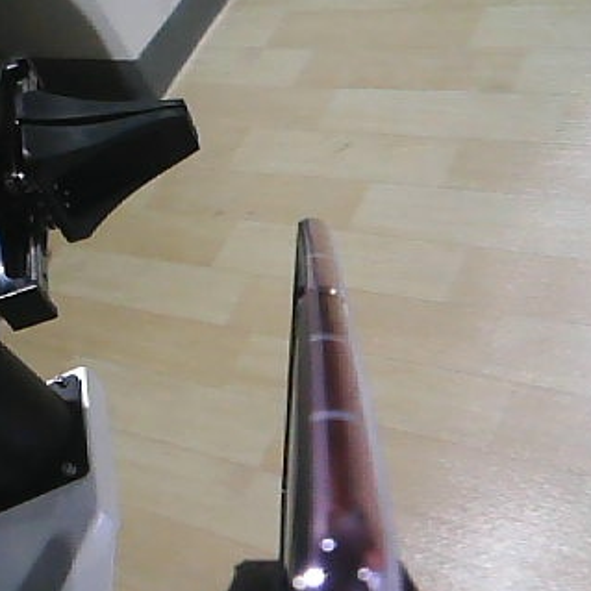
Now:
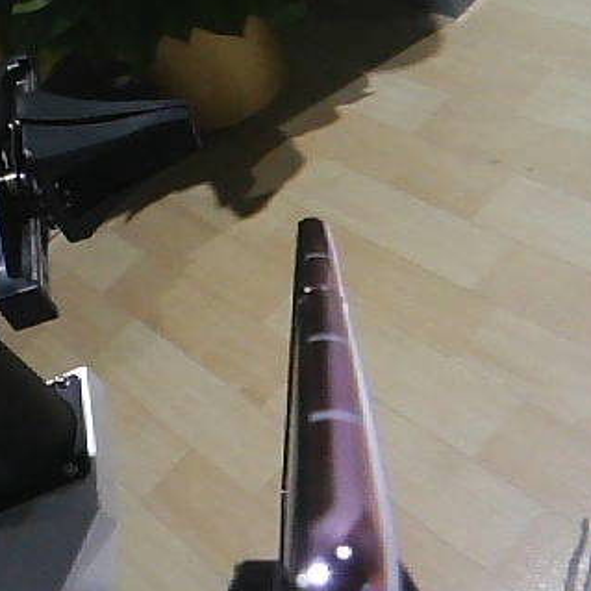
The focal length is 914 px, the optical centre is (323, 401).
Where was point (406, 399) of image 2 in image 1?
[189, 436]
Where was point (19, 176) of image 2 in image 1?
moved
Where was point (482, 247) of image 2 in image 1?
[226, 287]
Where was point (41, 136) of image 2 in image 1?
moved
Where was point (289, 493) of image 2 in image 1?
on the gripper
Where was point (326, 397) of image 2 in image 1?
moved
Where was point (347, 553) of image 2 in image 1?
moved
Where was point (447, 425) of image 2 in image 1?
[230, 447]
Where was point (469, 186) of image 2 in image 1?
[202, 239]
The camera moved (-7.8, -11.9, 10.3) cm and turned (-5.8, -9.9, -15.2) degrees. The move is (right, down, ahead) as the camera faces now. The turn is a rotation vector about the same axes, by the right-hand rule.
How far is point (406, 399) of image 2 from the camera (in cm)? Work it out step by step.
Match in image 1: (189, 436)
Lens distortion: small
Corrected for the turn = (189, 436) rotated by (5.8, 9.9, 15.2) degrees = (354, 329)
Disparity in y = 329 - 399 = -70 px
Pixels from centre = 329 - 401 = -72 px
Depth = (focal length × move down - pixels from centre × move ahead) / disparity = (914 × (-11.9) - (-72) × 10.3) / (-70) = (-10876.6 - (-741.6)) / (-70) = -10135 / (-70) = 144.8 cm
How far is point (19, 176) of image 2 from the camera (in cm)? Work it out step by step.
Match in image 1: it moved, so can't triangulate
Depth ≈ 38.5 cm
